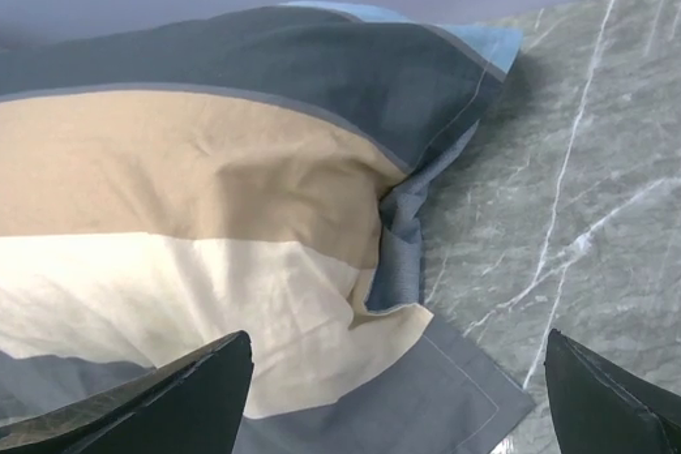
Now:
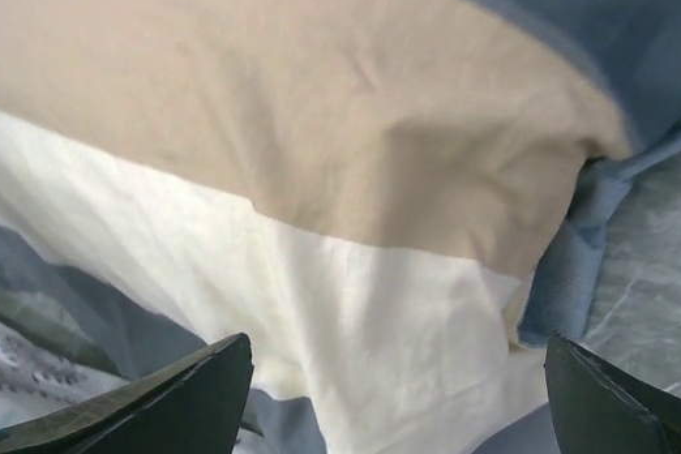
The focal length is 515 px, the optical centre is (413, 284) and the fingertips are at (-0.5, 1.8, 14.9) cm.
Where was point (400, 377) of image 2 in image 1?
[264, 322]
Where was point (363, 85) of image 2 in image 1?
[201, 154]
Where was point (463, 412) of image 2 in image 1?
[320, 346]
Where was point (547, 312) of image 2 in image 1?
[389, 292]
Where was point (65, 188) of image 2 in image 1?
[29, 272]
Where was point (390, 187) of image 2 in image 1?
[227, 202]
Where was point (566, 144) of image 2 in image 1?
[338, 164]
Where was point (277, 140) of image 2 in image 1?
[156, 193]
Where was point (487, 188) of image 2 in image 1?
[297, 201]
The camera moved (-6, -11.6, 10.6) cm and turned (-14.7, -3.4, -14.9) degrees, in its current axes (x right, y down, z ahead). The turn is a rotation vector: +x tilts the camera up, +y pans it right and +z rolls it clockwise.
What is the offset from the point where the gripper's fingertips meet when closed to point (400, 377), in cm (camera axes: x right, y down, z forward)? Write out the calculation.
Match in image 1: (264, 322)
Lens distortion: small
Corrected for the turn = (264, 322) rotated by (14.7, 3.4, 14.9) degrees = (306, 154)
Disparity in y = 154 - 377 = -223 px
Pixels from centre = 154 - 284 = -130 px
Depth = (focal length * move down - pixels from centre * move ahead) / disparity = (515 * (-11.6) - (-130) * 10.6) / (-223) = (-5974 - (-1378)) / (-223) = -4596 / (-223) = 20.6 cm
Right of the camera = (x - centre x) * depth / focal length = (400 - 413) * 20.6 / 515 = -0.5 cm
Down from the camera = (y - centre y) * depth / focal length = (377 - 284) * 20.6 / 515 = 3.7 cm
Offset = (right, down, depth) - fingertips = (-0.5, 3.7, 20.6) - (-0.5, 1.8, 14.9) = (0.0, 1.9, 5.7) cm
Is that point where the fingertips would close? no
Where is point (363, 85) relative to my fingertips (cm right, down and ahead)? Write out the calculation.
Match in image 1: (201, 154)
Lens distortion: small
Corrected for the turn = (201, 154) rotated by (14.7, 3.4, 14.9) degrees = (275, -48)
Disparity in y = -48 - 85 = -133 px
Pixels from centre = -48 - 284 = -332 px
Depth = (focal length * move down - pixels from centre * move ahead) / disparity = (515 * (-11.6) - (-332) * 10.6) / (-133) = (-5974 - (-3519.2)) / (-133) = -2454.8 / (-133) = 18.5 cm
Right of the camera = (x - centre x) * depth / focal length = (363 - 413) * 18.5 / 515 = -1.8 cm
Down from the camera = (y - centre y) * depth / focal length = (85 - 284) * 18.5 / 515 = -7.1 cm
Offset = (right, down, depth) - fingertips = (-1.8, -7.1, 18.5) - (-0.5, 1.8, 14.9) = (-1.3, -8.9, 3.6) cm
Is that point where the fingertips would close? no
